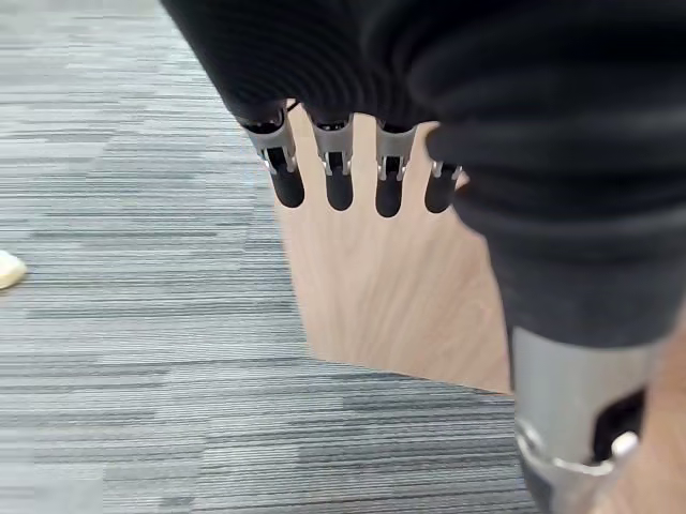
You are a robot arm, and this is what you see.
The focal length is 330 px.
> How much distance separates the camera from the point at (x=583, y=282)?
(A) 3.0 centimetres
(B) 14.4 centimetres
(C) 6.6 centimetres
C
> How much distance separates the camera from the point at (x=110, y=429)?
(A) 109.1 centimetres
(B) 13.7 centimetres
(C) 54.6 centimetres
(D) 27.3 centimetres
C
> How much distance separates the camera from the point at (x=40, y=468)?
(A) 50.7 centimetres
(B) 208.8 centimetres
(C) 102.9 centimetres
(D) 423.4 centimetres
A
